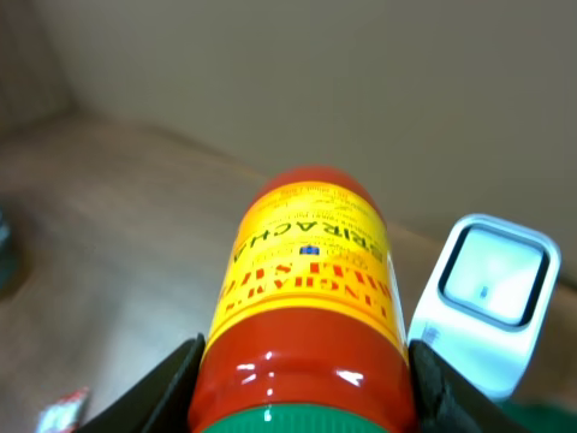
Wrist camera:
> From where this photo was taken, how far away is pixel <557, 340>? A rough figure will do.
14 in.
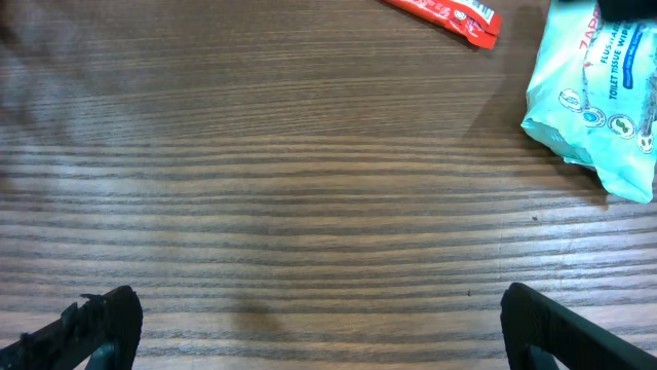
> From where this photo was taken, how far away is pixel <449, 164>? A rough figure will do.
7 in.
